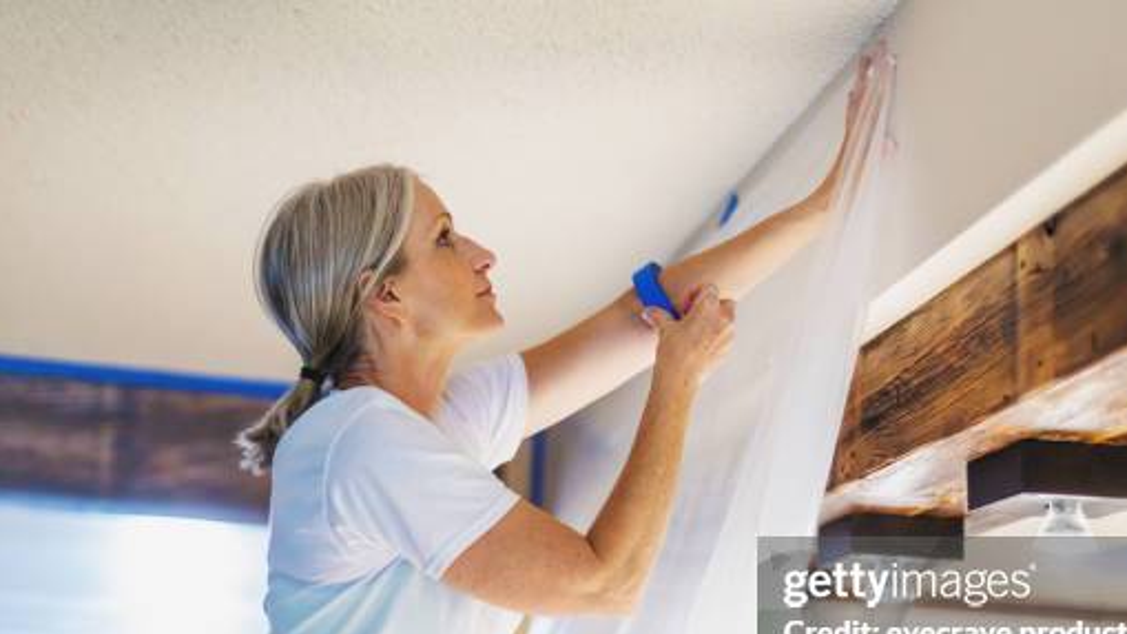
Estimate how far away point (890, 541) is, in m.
2.247
